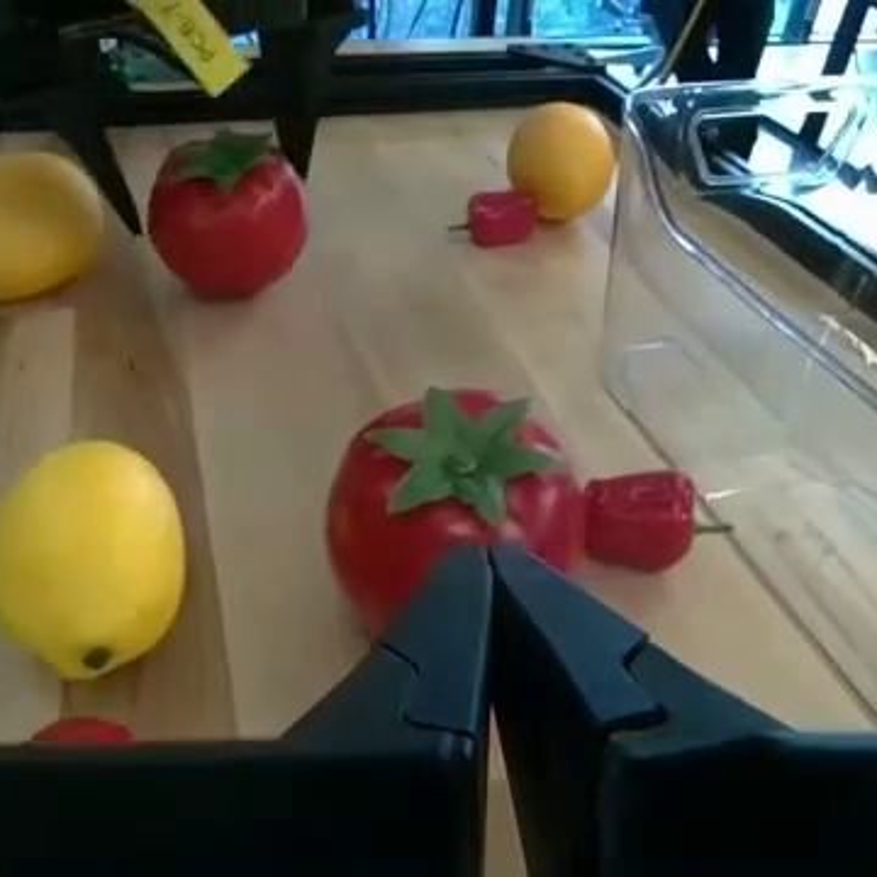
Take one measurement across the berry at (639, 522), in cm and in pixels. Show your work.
True size ≈ 3.1 cm
Edges: (639, 473), (639, 571)
Size in the image = 571 - 473 = 98 px
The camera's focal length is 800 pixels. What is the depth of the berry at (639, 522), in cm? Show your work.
Depth = focal length × true size / size in the image = 800 × 3.1 / 98 = 25.3 cm
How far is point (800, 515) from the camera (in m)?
0.277
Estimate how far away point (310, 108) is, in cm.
33.7
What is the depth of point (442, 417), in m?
0.206
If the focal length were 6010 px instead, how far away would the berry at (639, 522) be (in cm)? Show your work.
Depth = focal length × true size / size in the image = 6010 × 3.1 / 98 = 190.1 cm
